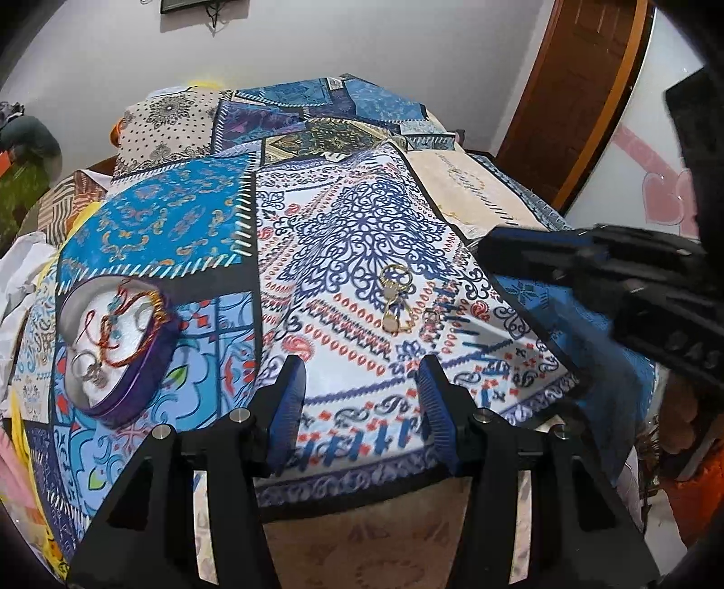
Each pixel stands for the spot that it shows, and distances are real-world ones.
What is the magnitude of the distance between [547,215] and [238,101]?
0.65 meters

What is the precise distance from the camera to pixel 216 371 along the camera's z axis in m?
0.15

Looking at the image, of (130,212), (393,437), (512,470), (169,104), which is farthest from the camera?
(169,104)

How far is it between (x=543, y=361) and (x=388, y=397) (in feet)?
0.28

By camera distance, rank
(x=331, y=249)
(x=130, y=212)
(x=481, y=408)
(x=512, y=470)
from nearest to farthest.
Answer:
(x=512, y=470) < (x=481, y=408) < (x=331, y=249) < (x=130, y=212)

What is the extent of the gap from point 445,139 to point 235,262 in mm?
534

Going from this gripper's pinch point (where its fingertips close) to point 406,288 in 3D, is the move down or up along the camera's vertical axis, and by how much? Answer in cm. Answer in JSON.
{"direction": "up", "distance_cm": 3.7}

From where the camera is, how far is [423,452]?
0.10 metres

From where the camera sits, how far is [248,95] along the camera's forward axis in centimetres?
50.2

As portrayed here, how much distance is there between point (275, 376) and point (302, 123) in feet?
1.47

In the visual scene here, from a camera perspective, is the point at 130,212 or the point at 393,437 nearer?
the point at 393,437

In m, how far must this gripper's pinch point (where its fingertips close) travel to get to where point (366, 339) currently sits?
0.01

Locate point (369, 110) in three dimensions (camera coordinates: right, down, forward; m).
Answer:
(0.016, -0.446, 0.579)

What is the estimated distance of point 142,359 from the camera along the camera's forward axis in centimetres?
11.8

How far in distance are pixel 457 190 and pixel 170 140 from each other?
0.50 meters

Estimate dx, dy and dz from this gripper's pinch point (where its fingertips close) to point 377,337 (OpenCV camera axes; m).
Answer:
(0.007, -0.012, 0.010)

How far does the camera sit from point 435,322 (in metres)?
0.15

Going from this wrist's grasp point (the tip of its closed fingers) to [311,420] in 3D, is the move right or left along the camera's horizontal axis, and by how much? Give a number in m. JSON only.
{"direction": "left", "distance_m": 0.022}

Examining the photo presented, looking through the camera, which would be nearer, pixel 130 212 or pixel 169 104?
pixel 130 212

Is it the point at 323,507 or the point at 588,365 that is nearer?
the point at 323,507

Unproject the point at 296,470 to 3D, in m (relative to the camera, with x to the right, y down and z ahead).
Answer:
(-0.025, 0.068, 0.088)

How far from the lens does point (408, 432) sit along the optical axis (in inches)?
4.05

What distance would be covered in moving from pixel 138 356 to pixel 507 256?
188 millimetres

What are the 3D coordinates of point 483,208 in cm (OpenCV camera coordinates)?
(13.5, -9.4, 28.2)

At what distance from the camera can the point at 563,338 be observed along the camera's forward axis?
13.2 cm

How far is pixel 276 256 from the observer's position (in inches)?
8.42

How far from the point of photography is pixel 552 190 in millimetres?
1396
